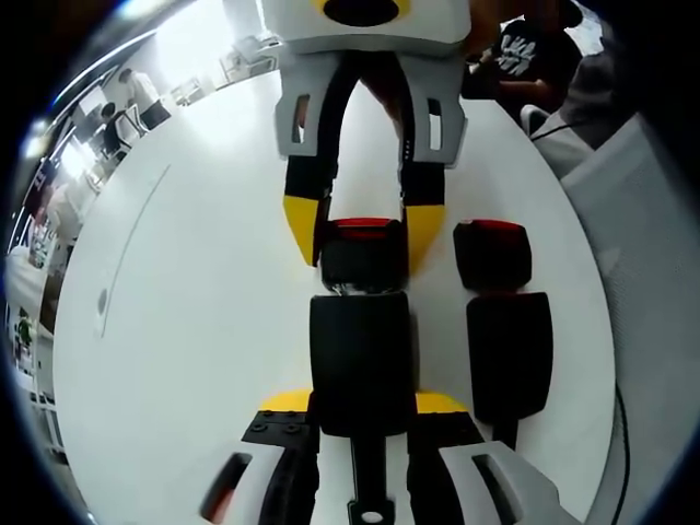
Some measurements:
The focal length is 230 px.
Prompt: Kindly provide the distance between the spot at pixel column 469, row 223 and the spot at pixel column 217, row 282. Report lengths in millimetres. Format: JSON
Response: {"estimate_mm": 184}

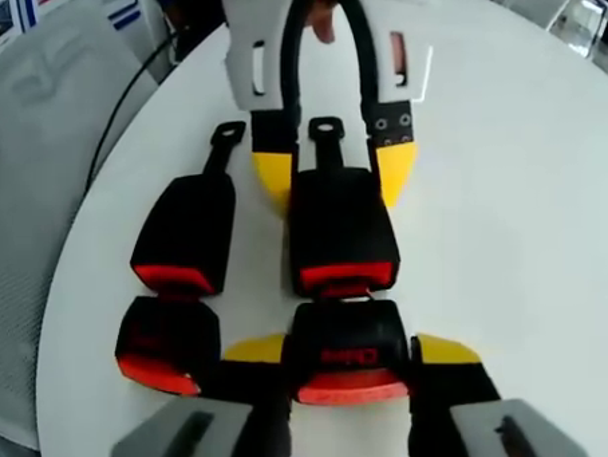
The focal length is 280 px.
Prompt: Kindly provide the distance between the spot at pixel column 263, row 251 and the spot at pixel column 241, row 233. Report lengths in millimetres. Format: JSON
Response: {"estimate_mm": 19}

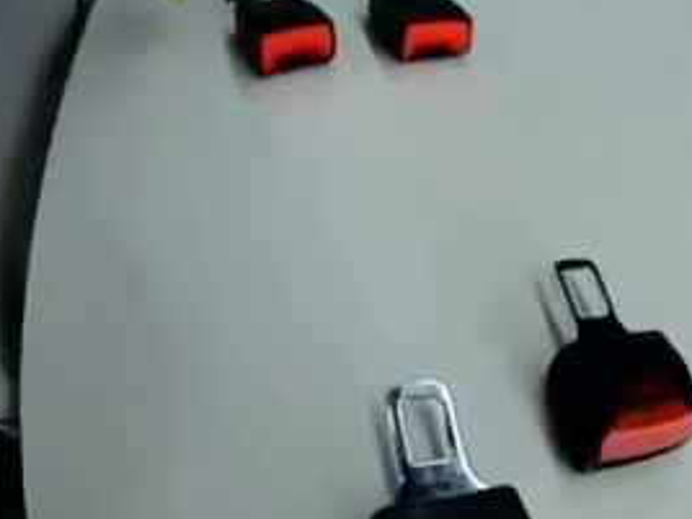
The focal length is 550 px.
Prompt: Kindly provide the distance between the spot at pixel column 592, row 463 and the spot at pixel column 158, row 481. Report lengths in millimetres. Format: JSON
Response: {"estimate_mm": 149}

